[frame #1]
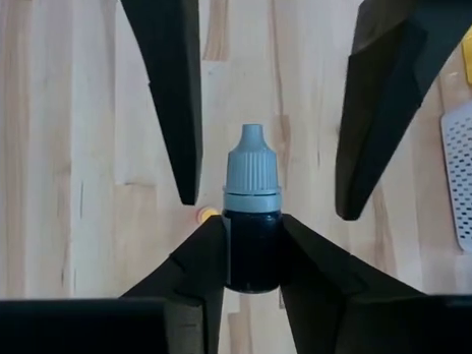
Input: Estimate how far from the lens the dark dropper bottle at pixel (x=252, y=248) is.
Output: 0.092 meters.
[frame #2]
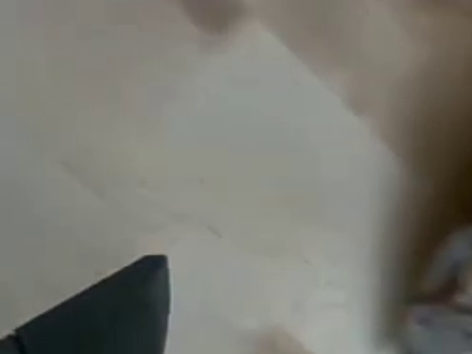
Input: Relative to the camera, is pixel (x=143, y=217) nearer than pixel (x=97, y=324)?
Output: Nope.
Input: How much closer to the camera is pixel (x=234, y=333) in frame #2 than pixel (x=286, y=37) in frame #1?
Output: 0.272 meters.
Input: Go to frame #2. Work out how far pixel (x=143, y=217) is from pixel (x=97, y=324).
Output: 0.041 meters.
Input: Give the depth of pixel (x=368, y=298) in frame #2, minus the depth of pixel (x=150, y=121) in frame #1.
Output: -0.228 meters.
